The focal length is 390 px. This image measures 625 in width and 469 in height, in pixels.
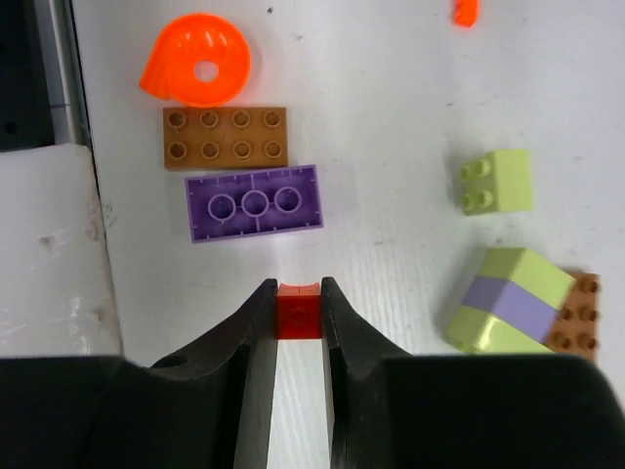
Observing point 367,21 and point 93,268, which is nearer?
point 93,268

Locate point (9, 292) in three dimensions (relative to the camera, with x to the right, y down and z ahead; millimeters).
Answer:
(-152, 28, 190)

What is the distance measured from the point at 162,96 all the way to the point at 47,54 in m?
0.066

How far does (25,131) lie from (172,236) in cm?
8.8

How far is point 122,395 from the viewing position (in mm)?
36

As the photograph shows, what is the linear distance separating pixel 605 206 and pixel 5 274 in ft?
1.110

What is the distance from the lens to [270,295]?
123 millimetres

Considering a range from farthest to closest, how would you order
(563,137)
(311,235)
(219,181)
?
(563,137), (311,235), (219,181)

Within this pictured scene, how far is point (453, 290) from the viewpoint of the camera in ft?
0.725

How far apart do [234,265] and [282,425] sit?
0.296ft

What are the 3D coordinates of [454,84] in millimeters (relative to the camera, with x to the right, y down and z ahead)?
(82, -90, 225)

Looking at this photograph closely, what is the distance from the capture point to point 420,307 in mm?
218

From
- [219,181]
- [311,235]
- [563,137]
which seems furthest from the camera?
[563,137]

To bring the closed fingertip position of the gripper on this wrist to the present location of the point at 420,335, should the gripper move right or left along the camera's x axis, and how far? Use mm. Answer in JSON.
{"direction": "right", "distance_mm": 65}

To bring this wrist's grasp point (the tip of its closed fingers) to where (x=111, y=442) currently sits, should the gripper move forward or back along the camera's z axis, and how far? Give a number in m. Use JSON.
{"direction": "back", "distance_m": 0.115}

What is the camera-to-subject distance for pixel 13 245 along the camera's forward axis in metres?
0.191

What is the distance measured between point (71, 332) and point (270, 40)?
0.613 feet

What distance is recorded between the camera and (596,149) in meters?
0.235

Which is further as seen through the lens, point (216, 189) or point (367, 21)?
point (367, 21)

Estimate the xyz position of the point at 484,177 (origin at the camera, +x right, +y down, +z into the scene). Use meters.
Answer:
(0.089, -0.031, 0.201)

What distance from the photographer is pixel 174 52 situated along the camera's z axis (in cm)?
18.9

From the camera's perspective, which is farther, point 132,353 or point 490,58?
point 490,58

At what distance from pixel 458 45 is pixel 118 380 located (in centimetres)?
25.1

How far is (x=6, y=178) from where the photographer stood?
0.630ft

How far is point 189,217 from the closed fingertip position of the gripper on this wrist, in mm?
69

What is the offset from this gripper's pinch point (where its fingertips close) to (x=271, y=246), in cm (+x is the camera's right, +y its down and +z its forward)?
(-1.8, -1.4, 6.0)

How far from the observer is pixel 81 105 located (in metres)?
0.200
